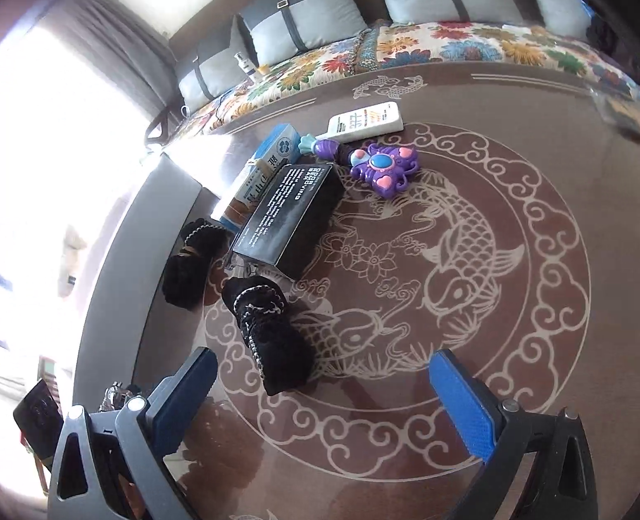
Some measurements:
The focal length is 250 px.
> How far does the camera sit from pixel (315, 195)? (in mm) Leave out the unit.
203
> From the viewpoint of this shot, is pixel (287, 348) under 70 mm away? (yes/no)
No
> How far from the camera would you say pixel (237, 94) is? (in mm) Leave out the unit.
899
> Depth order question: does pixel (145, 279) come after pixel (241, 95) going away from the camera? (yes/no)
No
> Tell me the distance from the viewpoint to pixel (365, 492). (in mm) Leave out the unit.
112
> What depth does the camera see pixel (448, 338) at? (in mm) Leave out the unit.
141
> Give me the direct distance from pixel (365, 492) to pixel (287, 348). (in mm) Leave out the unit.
115
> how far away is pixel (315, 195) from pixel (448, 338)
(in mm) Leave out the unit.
145
